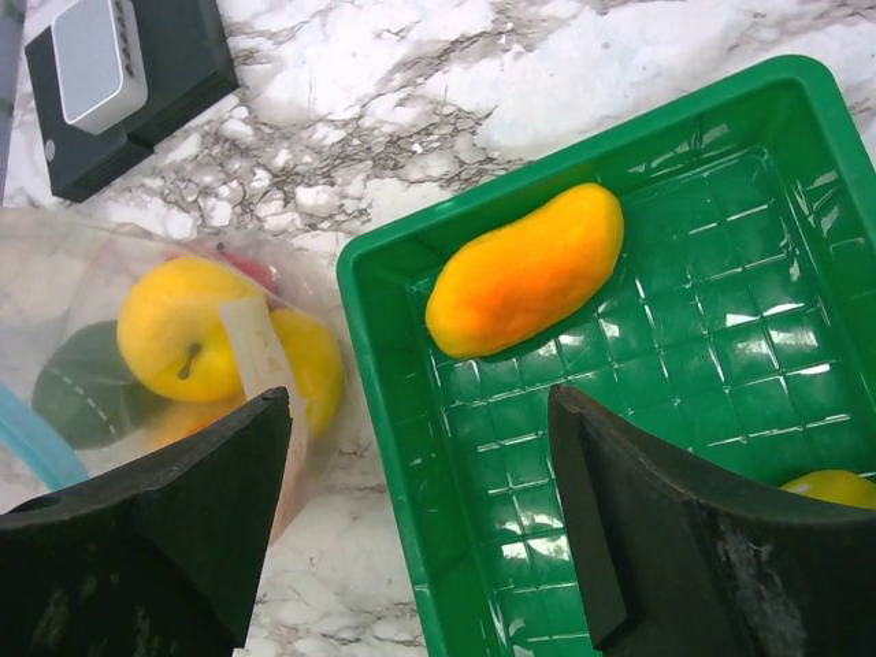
Prompt: To grab the yellow-orange fruit located at [522, 277], should the operator jog the gripper to the left or right, as seen in the camera image?
Options: left | right
Response: right

Prompt: If the gripper were lined up over the yellow-orange fruit located at [522, 277] but meant to reach the round toy fruit located at [174, 342], which way should it shift in the image, right or left?
Options: right | left
Response: left

Prompt: If this photo were placed immediately to the right of another photo, would the round toy fruit located at [174, 342] be closer to the join than to this photo's outer edge?
Options: yes | no
Response: yes

